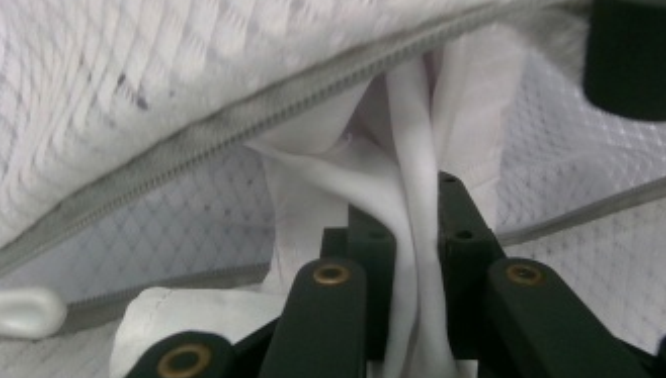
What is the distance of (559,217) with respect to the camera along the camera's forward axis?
0.618 ft

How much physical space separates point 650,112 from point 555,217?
0.332 feet

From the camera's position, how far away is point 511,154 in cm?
20.1

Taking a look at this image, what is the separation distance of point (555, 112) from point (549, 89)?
0.040 ft

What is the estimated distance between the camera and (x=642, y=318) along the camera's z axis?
0.17 m

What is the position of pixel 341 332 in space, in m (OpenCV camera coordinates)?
(0.001, 0.021, 0.063)

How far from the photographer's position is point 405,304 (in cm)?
8.4

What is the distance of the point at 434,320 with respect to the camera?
82 mm

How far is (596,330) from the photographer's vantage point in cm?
6.1

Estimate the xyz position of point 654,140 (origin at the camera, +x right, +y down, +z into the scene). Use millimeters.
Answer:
(157, -24, 203)

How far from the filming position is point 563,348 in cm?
5.9

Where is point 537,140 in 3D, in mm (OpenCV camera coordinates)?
(100, -24, 207)

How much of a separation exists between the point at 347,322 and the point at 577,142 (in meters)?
0.19

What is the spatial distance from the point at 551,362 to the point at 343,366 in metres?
0.03

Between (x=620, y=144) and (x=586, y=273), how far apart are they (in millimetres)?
73

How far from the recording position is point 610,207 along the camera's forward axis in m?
0.19

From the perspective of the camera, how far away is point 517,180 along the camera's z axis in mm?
195
